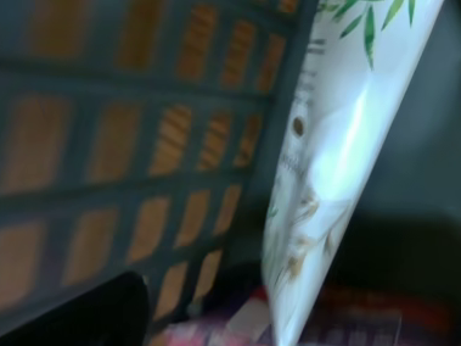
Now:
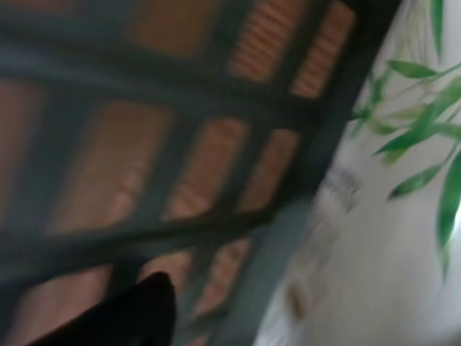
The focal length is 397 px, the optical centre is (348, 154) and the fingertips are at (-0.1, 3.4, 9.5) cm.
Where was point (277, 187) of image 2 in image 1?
[275, 76]
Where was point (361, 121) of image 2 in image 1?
[322, 11]
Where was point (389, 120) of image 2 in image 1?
[335, 1]
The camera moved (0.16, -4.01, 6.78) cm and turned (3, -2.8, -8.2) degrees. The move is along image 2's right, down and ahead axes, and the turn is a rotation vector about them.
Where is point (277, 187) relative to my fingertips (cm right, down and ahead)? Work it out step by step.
Match in image 1: (275, 76)
Lens distortion: small
Without the rotation = (275, 76) rotated by (-3, 2.8, 8.2) degrees = (306, 90)
Disparity in y = 90 − 187 = -97 px
Pixels from centre = 90 − 154 = -64 px
Depth = (focal length × move down − pixels from centre × move ahead) / disparity = (397 × (-4.01) − (-64) × 6.78) / (-97) = (-1591.97 − (-433.92)) / (-97) = -1158.05 / (-97) = 11.9 cm
Right of the camera = (x − centre x) × depth / focal length = (277 − 348) × 11.9 / 397 = -2.1 cm
Down from the camera = (y − centre y) × depth / focal length = (187 − 154) × 11.9 / 397 = 1.0 cm
Offset = (right, down, depth) − fingertips = (-2.1, 1.0, 11.9) − (-0.1, 3.4, 9.5) = (-2.0, -2.4, 2.4) cm
Would the fingertips close on that exact spot? no
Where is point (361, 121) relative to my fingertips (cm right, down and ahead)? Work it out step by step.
Match in image 1: (322, 11)
Lens distortion: small
Without the rotation = (322, 11) rotated by (-3, 2.8, 8.2) degrees = (360, 33)
Disparity in y = 33 − 121 = -88 px
Pixels from centre = 33 − 154 = -121 px
Depth = (focal length × move down − pixels from centre × move ahead) / disparity = (397 × (-4.01) − (-121) × 6.78) / (-88) = (-1591.97 − (-820.38)) / (-88) = -771.59 / (-88) = 8.8 cm
Right of the camera = (x − centre x) × depth / focal length = (361 − 348) × 8.8 / 397 = 0.3 cm
Down from the camera = (y − centre y) × depth / focal length = (121 − 154) × 8.8 / 397 = -0.7 cm
Offset = (right, down, depth) − fingertips = (0.3, -0.7, 8.8) − (-0.1, 3.4, 9.5) = (0.4, -4.1, -0.7) cm
Would the fingertips close on that exact spot? no
